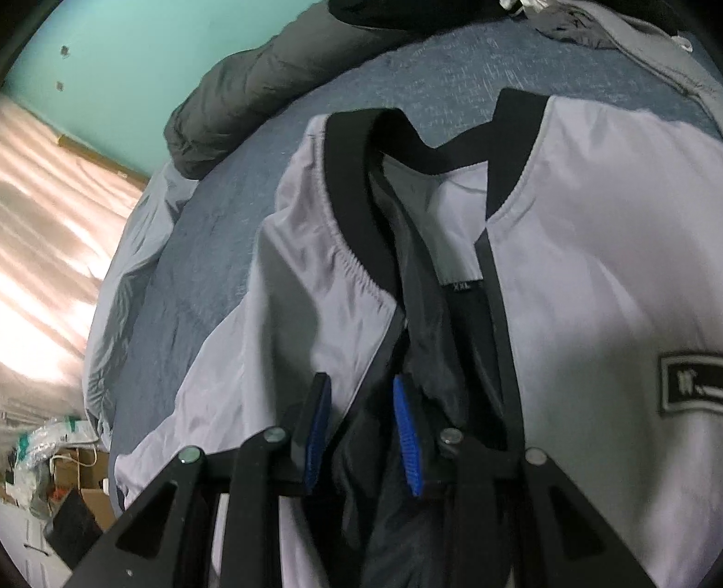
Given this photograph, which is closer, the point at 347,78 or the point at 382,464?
the point at 382,464

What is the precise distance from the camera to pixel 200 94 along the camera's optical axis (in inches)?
22.38

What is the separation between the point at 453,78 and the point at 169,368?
61.1cm

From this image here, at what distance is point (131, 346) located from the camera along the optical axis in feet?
1.98

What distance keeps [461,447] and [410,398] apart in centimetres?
3.0

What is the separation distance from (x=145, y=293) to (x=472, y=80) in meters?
0.93

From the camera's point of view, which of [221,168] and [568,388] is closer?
[568,388]

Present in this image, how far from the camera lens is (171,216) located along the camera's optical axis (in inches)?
30.23

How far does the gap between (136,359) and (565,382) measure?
2.620 ft

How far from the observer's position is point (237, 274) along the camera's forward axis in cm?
36.3

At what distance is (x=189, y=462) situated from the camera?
6.0cm

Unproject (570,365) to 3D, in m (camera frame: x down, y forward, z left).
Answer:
(0.029, 0.093, -0.088)

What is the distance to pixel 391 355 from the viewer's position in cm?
14.1

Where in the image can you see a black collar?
[357, 185]

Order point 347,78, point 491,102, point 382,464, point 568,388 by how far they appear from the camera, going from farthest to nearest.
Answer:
point 347,78
point 491,102
point 382,464
point 568,388

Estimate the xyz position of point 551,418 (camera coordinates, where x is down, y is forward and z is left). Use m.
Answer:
(0.051, 0.090, -0.080)

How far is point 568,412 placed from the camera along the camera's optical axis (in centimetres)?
8.7

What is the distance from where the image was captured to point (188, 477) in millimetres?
54
